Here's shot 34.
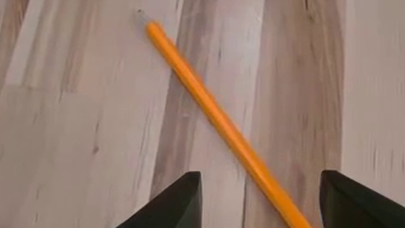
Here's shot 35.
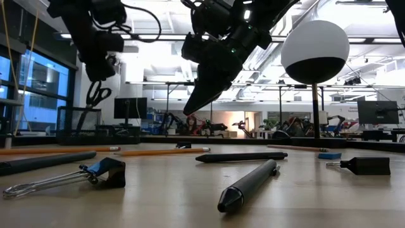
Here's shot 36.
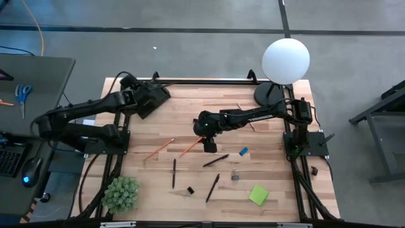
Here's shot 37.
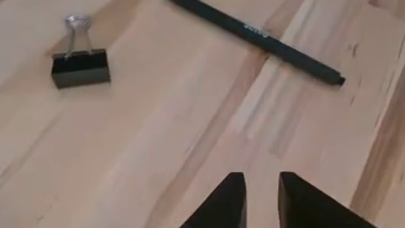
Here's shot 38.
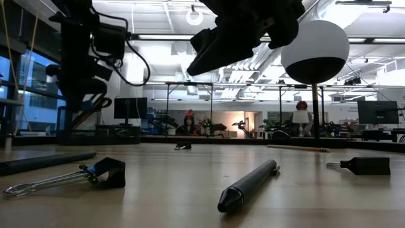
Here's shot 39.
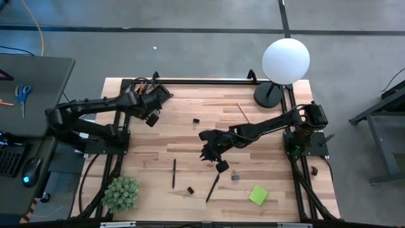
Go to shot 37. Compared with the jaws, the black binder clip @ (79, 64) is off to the left.
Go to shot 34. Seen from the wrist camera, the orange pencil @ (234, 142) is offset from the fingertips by 0.8 cm left.
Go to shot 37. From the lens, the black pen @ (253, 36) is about 26.5 cm away.
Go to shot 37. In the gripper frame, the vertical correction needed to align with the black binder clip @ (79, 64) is 0.5 cm up.
